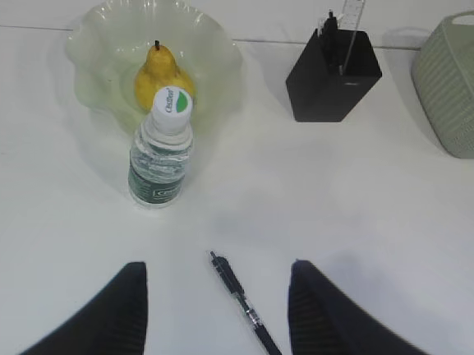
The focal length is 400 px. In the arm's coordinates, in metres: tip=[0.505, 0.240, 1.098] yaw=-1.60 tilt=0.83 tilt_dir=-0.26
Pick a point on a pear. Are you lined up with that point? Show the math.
Pear: pixel (158, 73)
Spot straight below the gripper: (136, 349)
Error right in the picture: about -0.004 m
Error up in the picture: about 0.289 m
Picture right, in the arm's axes = (cos(yaw), sin(yaw)) = (cos(-1.60), sin(-1.60)) = (-0.029, -1.000)
Picture up, in the arm's axes = (-sin(yaw), cos(yaw)) = (1.000, -0.029)
Move = error right * picture right + error up * picture up = -0.004 * (-0.029, -1.000) + 0.289 * (1.000, -0.029) = (0.289, -0.004) m
Goal = tip + move = (0.505, 0.240) + (0.289, -0.004) = (0.794, 0.236) m
Distance to move = sqrt(0.289^2 + (-0.004)^2) = 0.289 m
Lined up (within 0.02 m)? 0.289 >= 0.02, so no
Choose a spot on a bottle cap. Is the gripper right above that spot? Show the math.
Bottle cap: pixel (173, 103)
Spot straight below the gripper: (136, 349)
Error right in the picture: about 0.001 m
Error up in the picture: about 0.173 m
Picture right, in the arm's axes = (cos(yaw), sin(yaw)) = (cos(-1.60), sin(-1.60)) = (-0.029, -1.000)
Picture up, in the arm's axes = (-sin(yaw), cos(yaw)) = (1.000, -0.029)
Move = error right * picture right + error up * picture up = 0.001 * (-0.029, -1.000) + 0.173 * (1.000, -0.029) = (0.173, -0.006) m
Goal = tip + move = (0.505, 0.240) + (0.173, -0.006) = (0.678, 0.234) m
Distance to move = sqrt(0.173^2 + (-0.006)^2) = 0.173 m
Lined up (within 0.02 m)? 0.173 >= 0.02, so no
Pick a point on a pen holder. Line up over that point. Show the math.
Pen holder: pixel (323, 94)
Spot straight below the gripper: (136, 349)
Error right in the picture: about 0.205 m
Error up in the picture: about 0.301 m
Picture right, in the arm's axes = (cos(yaw), sin(yaw)) = (cos(-1.60), sin(-1.60)) = (-0.029, -1.000)
Picture up, in the arm's axes = (-sin(yaw), cos(yaw)) = (1.000, -0.029)
Move = error right * picture right + error up * picture up = 0.205 * (-0.029, -1.000) + 0.301 * (1.000, -0.029) = (0.295, -0.214) m
Goal = tip + move = (0.505, 0.240) + (0.295, -0.214) = (0.800, 0.026) m
Distance to move = sqrt(0.295^2 + (-0.214)^2) = 0.364 m
Lined up before the move (within 0.02 m)? 0.364 >= 0.02, so no
